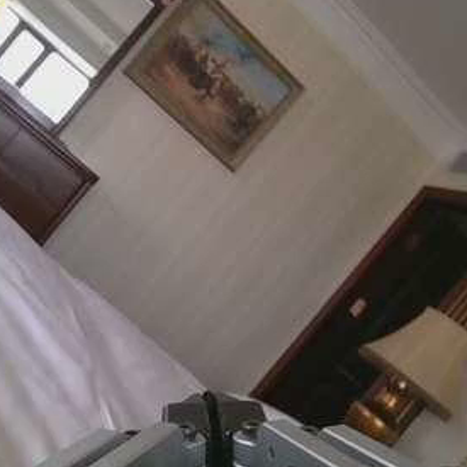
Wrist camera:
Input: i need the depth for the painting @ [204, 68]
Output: roughly 354.8 centimetres
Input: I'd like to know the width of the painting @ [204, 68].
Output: roughly 79.3 centimetres
